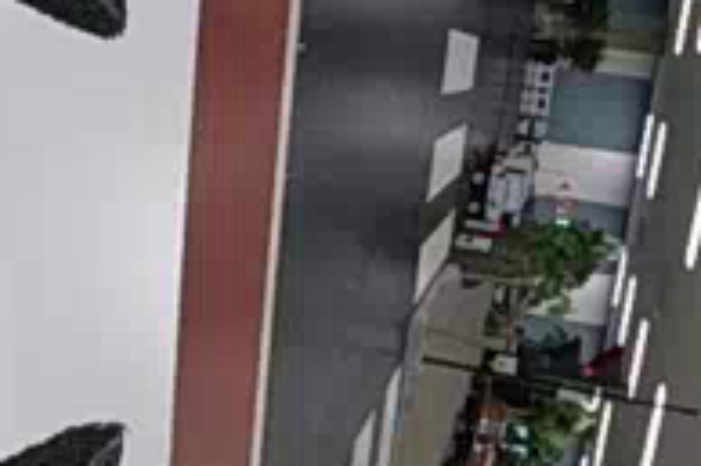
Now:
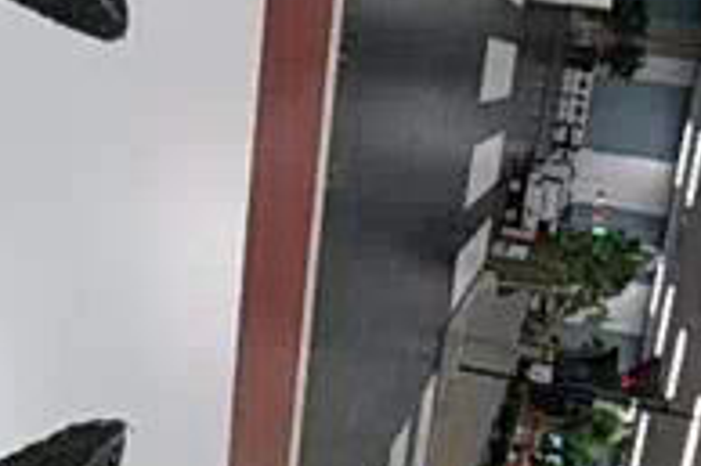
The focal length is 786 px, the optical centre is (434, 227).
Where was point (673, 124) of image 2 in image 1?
[634, 116]
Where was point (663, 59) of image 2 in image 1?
[623, 52]
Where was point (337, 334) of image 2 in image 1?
[299, 328]
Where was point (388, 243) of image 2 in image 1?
[350, 236]
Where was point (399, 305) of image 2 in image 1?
[362, 298]
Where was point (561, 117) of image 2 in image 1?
[524, 110]
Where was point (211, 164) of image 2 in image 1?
[146, 144]
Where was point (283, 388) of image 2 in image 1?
[244, 383]
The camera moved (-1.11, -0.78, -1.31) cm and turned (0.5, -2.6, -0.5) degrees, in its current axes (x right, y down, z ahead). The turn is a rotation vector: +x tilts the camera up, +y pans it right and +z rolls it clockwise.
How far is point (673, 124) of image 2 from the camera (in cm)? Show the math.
Match in image 1: (634, 116)
Lens distortion: small
Without the rotation = (634, 116) rotated by (-0.5, 2.6, 0.5) degrees = (673, 124)
Parallax in x = 673 - 673 = 0 px, too small to triangulate
Depth by eye ≈ 1327.7 cm
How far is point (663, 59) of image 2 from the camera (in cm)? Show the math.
Match in image 1: (623, 52)
Lens distortion: small
Without the rotation = (623, 52) rotated by (-0.5, 2.6, 0.5) degrees = (662, 59)
Parallax in x = 662 - 663 = -1 px, too small to triangulate
Depth by eye ≈ 1308.7 cm
